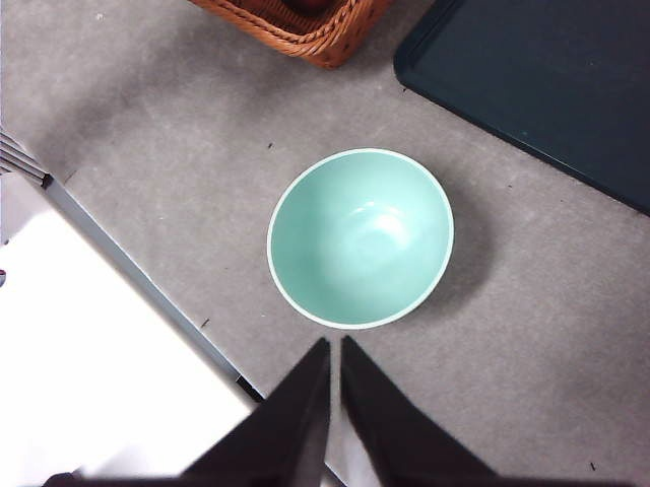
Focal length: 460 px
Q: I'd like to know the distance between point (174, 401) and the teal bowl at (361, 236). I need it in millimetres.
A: 188 mm or so.
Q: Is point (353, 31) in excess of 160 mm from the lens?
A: Yes.
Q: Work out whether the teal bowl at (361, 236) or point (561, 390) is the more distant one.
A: The teal bowl at (361, 236).
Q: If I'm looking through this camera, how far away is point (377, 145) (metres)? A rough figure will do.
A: Its depth is about 0.37 m.
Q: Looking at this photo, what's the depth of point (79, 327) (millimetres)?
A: Point (79, 327) sits about 393 mm away.
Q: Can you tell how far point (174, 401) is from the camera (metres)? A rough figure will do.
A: It's about 0.35 m away.
